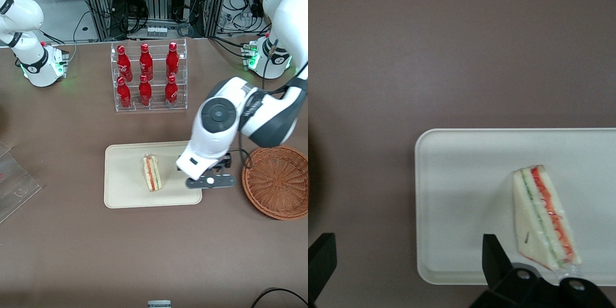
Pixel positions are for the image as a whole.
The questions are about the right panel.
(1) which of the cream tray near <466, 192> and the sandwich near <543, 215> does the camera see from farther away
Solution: The cream tray.
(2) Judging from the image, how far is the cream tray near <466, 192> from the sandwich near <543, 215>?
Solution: 11.7cm.
